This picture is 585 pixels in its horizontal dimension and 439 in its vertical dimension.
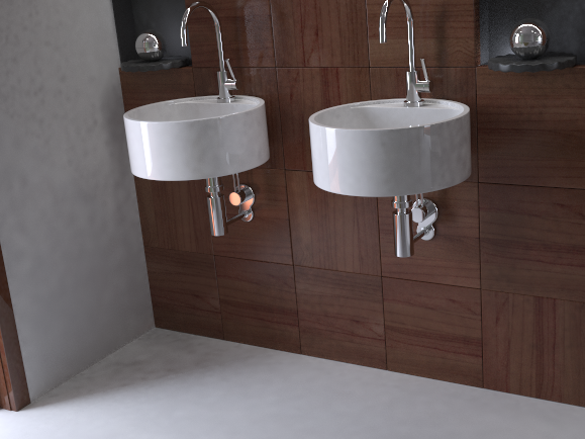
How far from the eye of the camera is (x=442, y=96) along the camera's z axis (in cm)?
245

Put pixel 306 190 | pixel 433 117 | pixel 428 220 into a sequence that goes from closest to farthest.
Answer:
pixel 433 117 < pixel 428 220 < pixel 306 190

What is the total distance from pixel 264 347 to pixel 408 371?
54 centimetres

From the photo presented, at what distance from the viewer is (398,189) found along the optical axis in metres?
2.16

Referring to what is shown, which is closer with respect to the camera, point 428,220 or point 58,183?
point 428,220

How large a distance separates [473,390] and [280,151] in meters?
0.93

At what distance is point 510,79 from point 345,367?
1072 mm

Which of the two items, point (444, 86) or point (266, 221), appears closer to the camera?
point (444, 86)

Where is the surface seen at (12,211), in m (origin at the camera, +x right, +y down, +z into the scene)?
(-0.84, -0.02, 2.70)

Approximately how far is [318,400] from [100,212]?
0.98m

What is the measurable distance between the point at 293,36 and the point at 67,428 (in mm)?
1330

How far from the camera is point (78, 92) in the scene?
9.46 ft

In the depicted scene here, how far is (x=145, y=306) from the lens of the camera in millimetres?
3254

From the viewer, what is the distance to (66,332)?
2926 mm

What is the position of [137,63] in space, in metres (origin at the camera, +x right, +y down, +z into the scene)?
(-0.50, -0.51, 2.91)

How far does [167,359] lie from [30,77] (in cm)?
102

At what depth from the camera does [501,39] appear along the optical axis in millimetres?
2436

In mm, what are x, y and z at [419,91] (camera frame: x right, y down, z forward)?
(344, -346, 2418)

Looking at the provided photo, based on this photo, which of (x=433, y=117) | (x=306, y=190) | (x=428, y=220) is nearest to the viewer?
(x=433, y=117)

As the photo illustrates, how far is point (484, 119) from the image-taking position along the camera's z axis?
7.89 ft

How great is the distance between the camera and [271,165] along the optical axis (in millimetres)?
2818

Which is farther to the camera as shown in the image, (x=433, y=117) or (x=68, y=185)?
(x=68, y=185)

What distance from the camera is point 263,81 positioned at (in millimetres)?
2741
